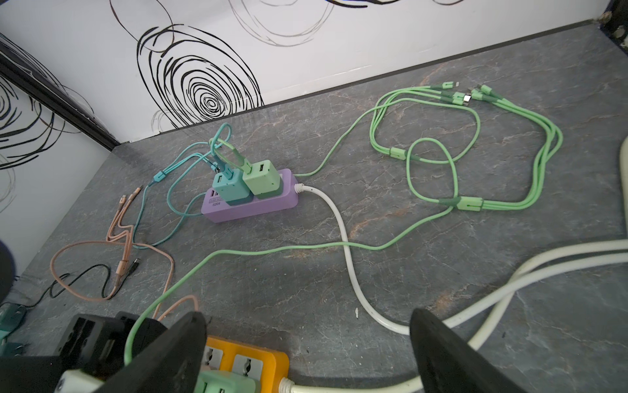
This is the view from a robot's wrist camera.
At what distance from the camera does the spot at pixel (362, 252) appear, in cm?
26.5 cm.
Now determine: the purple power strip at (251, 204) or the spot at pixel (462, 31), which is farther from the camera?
The spot at pixel (462, 31).
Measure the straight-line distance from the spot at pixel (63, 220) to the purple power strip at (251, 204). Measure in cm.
60.4 cm.
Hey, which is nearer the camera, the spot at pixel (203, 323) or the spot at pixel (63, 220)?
The spot at pixel (203, 323).
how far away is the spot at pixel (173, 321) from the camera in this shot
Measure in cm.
30.8 cm.
